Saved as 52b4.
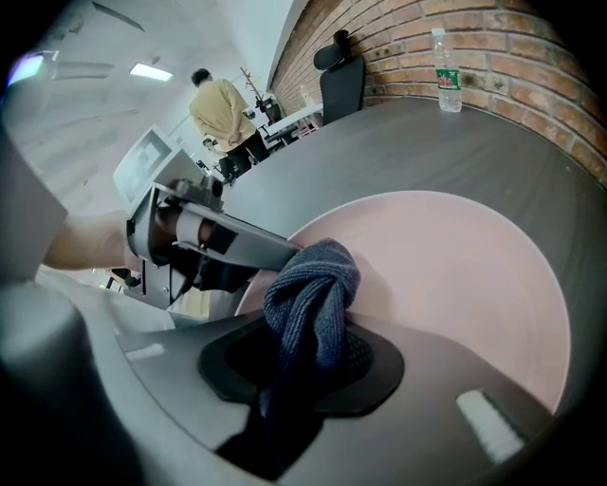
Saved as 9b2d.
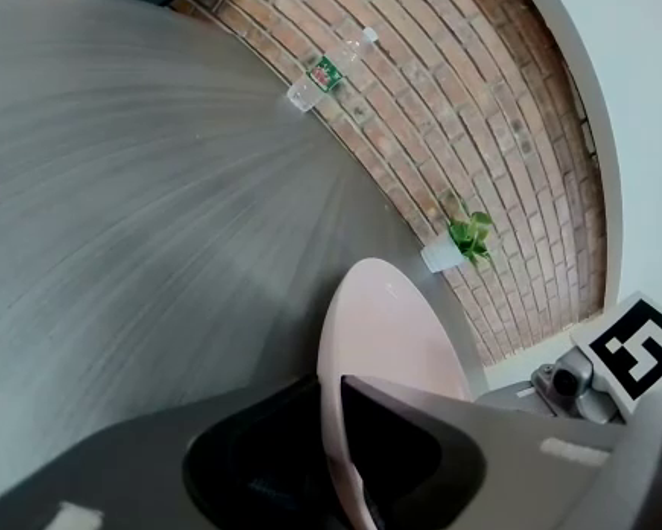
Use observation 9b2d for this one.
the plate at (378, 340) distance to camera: 183 mm
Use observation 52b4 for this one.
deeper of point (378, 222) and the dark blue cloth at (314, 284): Point (378, 222)
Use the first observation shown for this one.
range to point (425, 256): 98 mm
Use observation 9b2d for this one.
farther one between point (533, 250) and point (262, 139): Point (533, 250)
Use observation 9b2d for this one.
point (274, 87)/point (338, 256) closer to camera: Point (338, 256)
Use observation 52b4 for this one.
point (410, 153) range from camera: 180 mm
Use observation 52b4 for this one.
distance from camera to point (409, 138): 204 mm
